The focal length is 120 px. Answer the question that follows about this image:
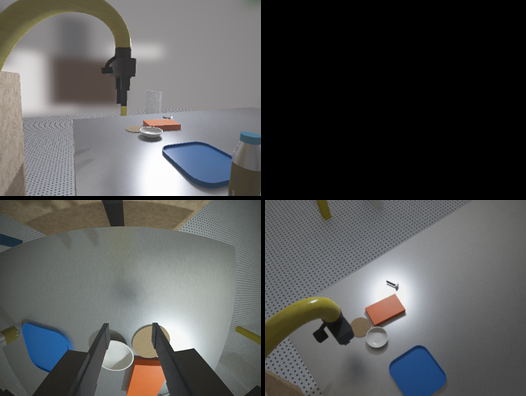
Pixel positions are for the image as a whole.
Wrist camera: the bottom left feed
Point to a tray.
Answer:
(45,345)

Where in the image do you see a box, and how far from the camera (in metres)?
(145,379), 0.263 metres

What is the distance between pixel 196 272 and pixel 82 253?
0.27 m

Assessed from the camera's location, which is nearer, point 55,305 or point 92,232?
point 92,232

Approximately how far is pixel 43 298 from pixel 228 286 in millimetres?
513

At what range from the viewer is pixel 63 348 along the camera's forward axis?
10.51 inches

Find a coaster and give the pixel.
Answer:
(145, 342)

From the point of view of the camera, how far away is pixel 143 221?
0.59m

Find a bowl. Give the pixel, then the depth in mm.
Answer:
[118,356], 270 mm

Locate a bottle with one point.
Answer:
[12,335]

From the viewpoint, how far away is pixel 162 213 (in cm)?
48.0

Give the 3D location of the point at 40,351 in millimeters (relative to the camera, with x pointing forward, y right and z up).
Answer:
(271, -296, -179)

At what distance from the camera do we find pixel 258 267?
3.772 ft

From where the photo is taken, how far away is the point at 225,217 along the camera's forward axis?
40.29 inches

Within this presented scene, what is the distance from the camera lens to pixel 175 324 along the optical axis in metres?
0.26

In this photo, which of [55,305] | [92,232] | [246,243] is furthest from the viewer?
[246,243]

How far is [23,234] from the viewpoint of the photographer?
1.01m

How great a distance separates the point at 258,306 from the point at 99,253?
2.77 meters

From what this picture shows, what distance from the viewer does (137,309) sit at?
255 mm

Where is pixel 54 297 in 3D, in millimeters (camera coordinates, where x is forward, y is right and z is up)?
(247, -189, 0)

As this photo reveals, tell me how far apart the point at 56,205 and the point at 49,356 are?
623 mm
